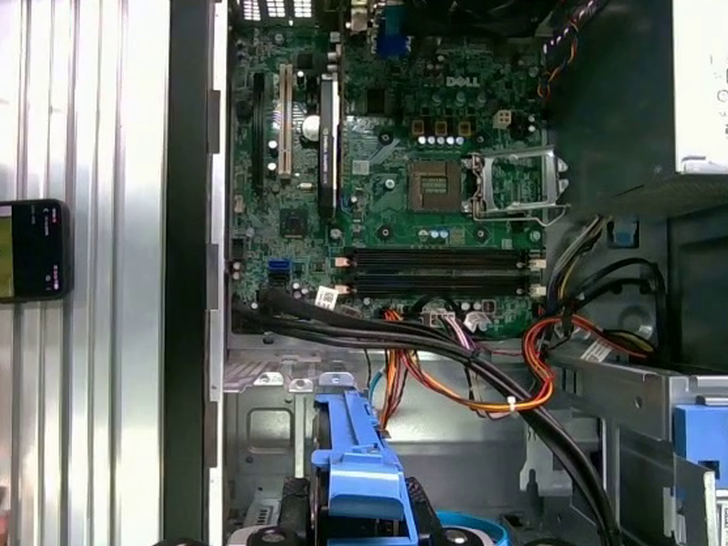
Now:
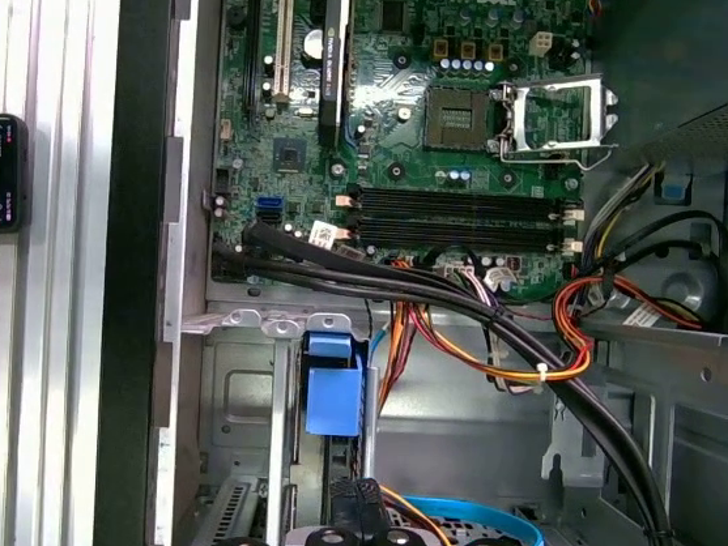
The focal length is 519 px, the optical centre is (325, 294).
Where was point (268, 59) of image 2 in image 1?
[272, 143]
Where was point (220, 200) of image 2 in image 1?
[237, 265]
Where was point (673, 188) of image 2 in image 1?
[623, 234]
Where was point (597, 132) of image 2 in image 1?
[553, 194]
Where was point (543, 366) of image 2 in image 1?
[512, 399]
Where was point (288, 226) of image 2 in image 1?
[295, 285]
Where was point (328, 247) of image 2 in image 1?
[331, 308]
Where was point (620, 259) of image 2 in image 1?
[580, 298]
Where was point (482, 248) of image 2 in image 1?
[462, 295]
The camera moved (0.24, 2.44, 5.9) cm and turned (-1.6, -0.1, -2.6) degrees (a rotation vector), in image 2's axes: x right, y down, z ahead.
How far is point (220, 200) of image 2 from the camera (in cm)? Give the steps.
Match in image 1: (237, 265)
Lens distortion: small
Corrected for the turn = (237, 265) rotated by (1.6, 0.1, 2.6) degrees = (239, 246)
Disparity in y = 246 - 200 = 46 px
Pixels from centre = 246 - 294 = -48 px
Depth = (focal length * move down - pixels from centre * move ahead) / disparity = (519 * 2.44 - (-48) * 5.9) / 46 = (1266.36 - (-283.2)) / 46 = 1549.56 / 46 = 33.7 cm
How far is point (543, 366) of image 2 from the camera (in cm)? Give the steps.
Match in image 1: (512, 399)
Lens distortion: small
Corrected for the turn = (512, 399) rotated by (1.6, 0.1, 2.6) degrees = (507, 392)
Disparity in x = 507 - 543 = -36 px
Pixels from centre = 507 - 325 = 182 px
Depth = (focal length * move right - pixels from centre * move ahead) / disparity = (519 * 0.24 - 182 * 5.9) / (-36) = (124.56 - 1073.8) / (-36) = -949.24 / (-36) = 26.4 cm
